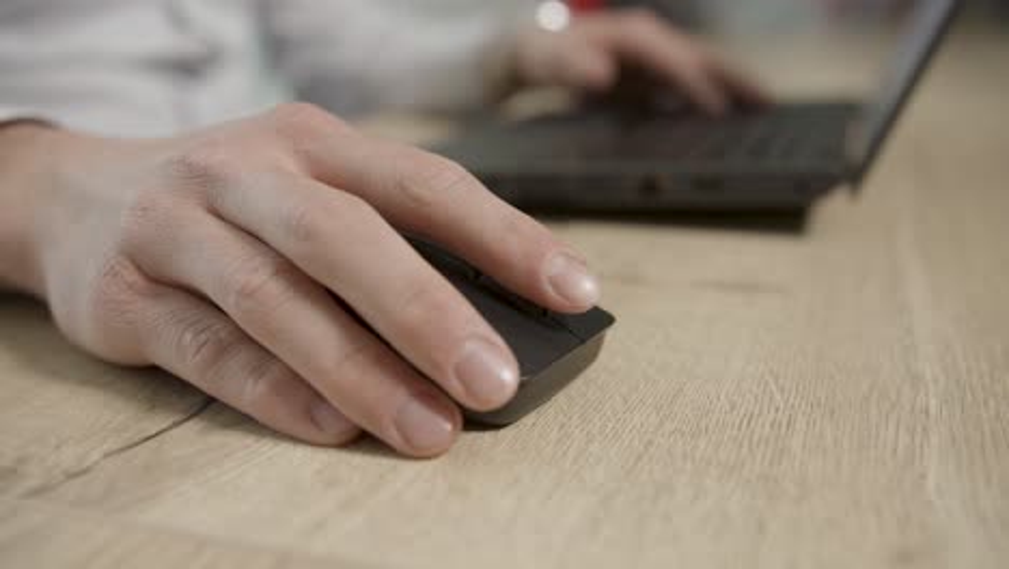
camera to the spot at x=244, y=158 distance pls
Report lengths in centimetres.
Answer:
~37.7 centimetres
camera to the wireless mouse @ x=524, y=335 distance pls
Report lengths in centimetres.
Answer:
~36.0 centimetres
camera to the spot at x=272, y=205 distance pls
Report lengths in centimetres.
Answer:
~36.2 centimetres
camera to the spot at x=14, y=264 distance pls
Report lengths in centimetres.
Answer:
~42.6 centimetres
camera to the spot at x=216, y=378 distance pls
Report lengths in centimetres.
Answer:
~36.9 centimetres
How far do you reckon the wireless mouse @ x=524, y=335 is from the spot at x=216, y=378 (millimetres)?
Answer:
~85 millimetres
